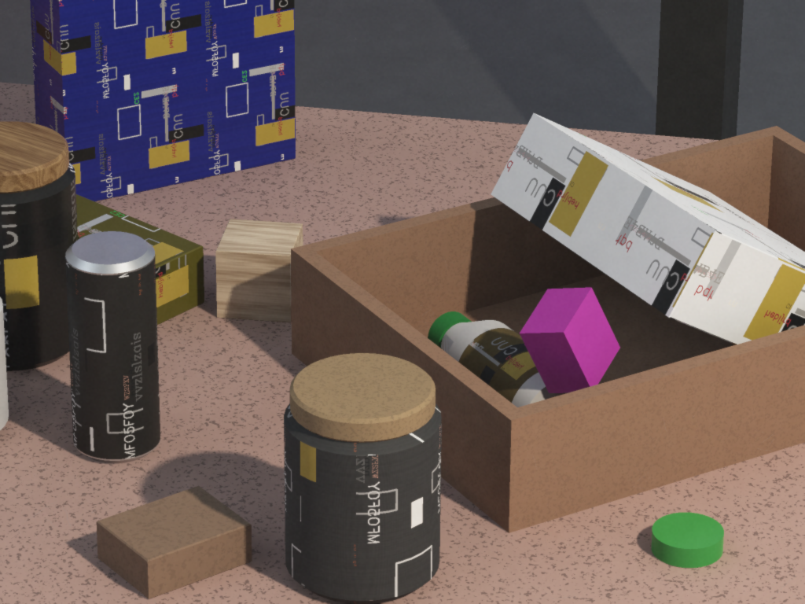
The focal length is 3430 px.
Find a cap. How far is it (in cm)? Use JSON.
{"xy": [687, 539], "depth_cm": 197.0}
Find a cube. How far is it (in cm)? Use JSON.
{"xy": [255, 270], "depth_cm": 222.3}
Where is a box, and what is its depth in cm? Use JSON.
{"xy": [656, 234], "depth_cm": 207.3}
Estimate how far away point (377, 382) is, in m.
1.913
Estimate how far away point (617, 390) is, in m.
2.000
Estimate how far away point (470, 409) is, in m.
2.006
